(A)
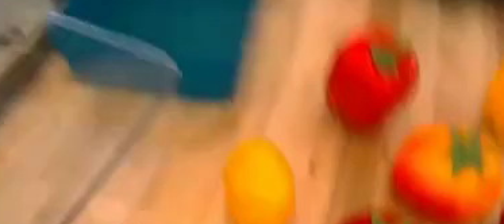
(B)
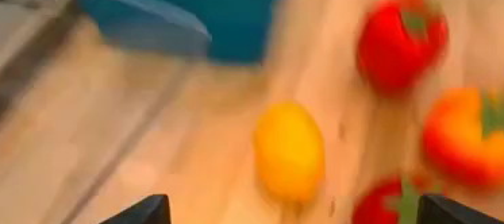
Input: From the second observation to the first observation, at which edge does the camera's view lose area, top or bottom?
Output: bottom
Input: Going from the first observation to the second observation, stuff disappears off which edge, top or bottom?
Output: top
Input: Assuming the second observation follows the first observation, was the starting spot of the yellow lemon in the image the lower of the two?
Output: yes
